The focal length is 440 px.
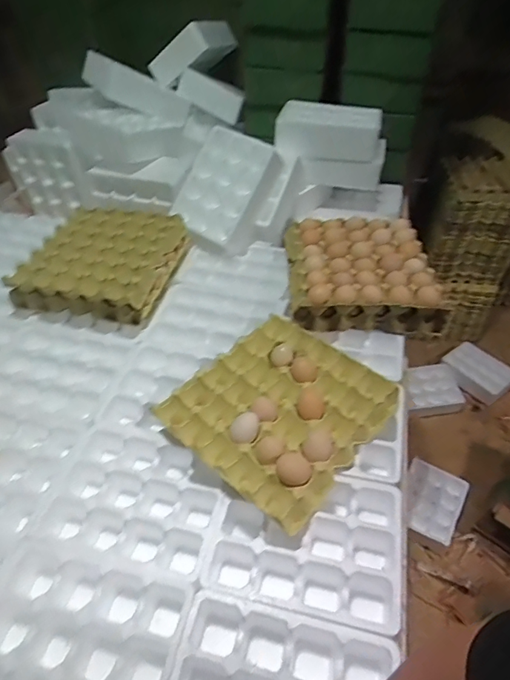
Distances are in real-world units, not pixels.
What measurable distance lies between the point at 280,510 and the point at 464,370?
1670 millimetres

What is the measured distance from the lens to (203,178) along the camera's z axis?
106.2 cm

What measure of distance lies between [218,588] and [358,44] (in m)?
1.414

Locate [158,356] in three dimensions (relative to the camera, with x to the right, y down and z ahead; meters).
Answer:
(-0.175, 0.030, 0.796)

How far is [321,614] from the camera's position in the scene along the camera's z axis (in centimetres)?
51.5

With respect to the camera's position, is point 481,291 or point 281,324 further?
point 481,291

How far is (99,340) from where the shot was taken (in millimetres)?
855

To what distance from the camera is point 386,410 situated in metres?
0.677

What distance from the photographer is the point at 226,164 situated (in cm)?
104.2

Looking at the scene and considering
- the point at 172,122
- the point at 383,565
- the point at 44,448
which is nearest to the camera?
the point at 383,565

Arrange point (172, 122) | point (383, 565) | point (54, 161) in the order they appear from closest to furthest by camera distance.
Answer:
point (383, 565) < point (54, 161) < point (172, 122)

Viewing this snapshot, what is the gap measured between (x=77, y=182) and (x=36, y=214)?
0.667 ft

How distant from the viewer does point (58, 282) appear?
853 mm

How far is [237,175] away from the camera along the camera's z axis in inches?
40.48

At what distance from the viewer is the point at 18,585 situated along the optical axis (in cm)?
59.3

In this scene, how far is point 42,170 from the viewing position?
121.7cm

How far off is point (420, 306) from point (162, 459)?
525 mm

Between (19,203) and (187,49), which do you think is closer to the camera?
(187,49)

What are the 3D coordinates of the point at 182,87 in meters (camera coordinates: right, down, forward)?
(-0.219, -0.758, 1.316)

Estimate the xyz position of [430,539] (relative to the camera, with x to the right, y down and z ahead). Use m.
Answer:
(0.565, 0.641, 1.412)

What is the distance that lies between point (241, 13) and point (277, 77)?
0.202m

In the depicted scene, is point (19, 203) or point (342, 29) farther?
point (19, 203)

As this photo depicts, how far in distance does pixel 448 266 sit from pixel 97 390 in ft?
5.589
